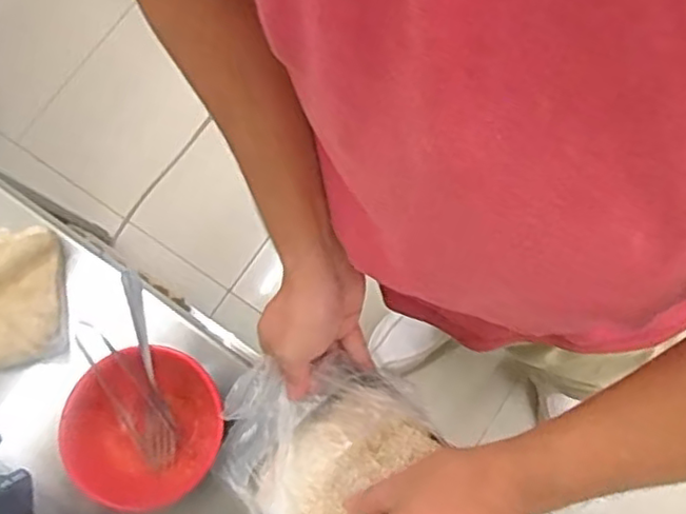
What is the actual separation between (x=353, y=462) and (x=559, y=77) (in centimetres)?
38.0

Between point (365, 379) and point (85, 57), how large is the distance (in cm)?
133.4

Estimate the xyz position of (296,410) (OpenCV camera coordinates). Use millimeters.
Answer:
(-37, 125, 557)

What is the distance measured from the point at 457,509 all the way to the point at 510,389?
3.422ft

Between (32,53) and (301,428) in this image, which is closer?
(301,428)

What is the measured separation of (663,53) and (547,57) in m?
0.039

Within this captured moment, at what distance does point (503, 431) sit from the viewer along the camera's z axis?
1377 millimetres

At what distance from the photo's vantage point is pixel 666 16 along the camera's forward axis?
0.191m

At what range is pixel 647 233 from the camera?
0.270 meters

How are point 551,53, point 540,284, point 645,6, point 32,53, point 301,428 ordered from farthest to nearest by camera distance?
point 32,53, point 301,428, point 540,284, point 551,53, point 645,6

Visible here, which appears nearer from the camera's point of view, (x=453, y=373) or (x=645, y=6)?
(x=645, y=6)

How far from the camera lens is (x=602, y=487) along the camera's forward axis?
1.235ft

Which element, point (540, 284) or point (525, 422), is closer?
point (540, 284)

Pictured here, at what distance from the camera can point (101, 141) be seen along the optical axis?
5.405 ft

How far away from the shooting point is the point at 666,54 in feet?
0.651

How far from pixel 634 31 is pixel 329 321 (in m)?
0.364

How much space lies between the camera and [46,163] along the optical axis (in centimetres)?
155.8

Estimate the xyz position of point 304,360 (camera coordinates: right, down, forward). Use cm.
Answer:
(-3.0, 8.2, 53.6)

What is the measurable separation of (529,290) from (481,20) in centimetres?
17.5

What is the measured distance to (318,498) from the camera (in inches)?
20.63

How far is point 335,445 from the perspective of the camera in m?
0.535

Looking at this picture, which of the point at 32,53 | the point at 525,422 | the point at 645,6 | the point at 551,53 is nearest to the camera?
the point at 645,6

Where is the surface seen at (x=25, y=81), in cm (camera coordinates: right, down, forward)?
(-70.2, -39.0, 158.0)
